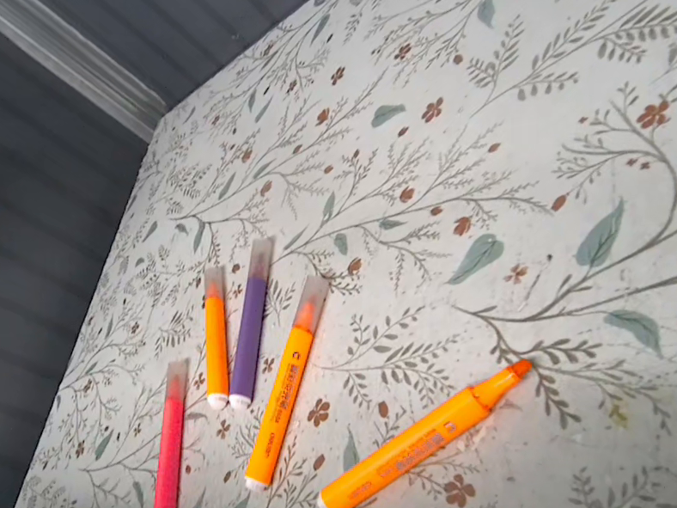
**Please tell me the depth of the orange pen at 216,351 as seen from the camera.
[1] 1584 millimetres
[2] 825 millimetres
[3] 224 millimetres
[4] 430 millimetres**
4

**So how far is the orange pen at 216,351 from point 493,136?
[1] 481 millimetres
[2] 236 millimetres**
2

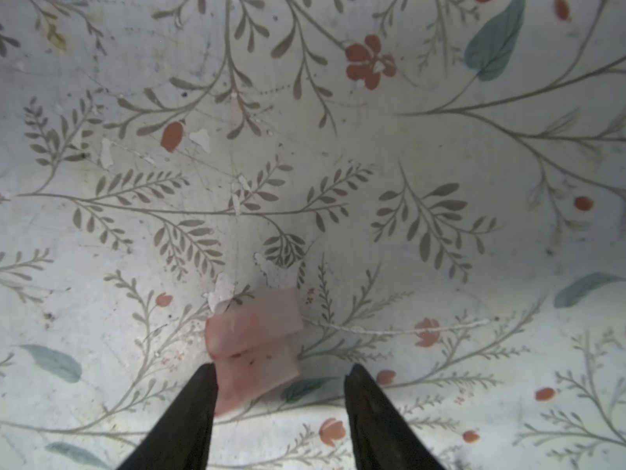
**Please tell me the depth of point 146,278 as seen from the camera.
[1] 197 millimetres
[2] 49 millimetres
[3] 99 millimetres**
3

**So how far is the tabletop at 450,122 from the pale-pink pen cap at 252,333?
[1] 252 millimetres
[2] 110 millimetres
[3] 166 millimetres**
2

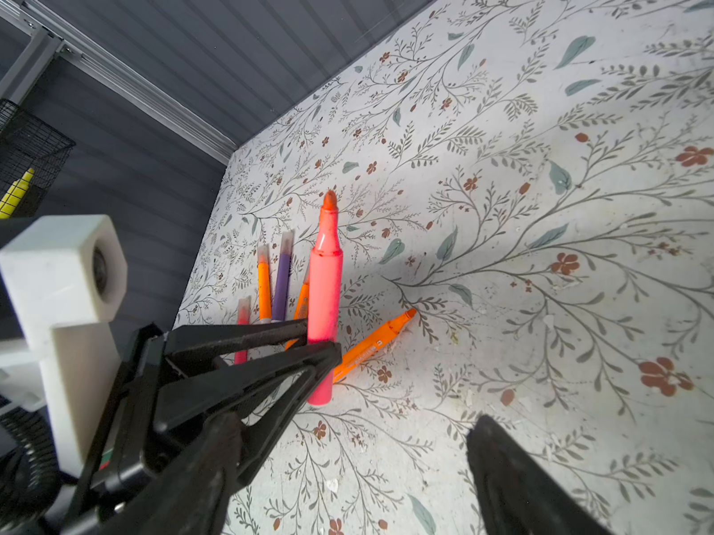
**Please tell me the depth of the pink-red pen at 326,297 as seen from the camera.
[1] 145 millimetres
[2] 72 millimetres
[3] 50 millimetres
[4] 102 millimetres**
1

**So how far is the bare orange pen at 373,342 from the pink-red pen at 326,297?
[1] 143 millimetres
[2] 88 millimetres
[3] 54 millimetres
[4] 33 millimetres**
1

